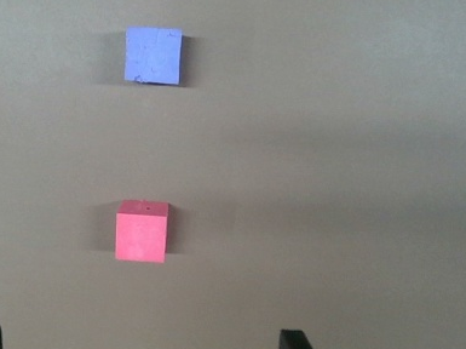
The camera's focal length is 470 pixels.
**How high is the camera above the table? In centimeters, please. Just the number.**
59.3

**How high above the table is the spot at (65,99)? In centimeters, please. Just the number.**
0.0

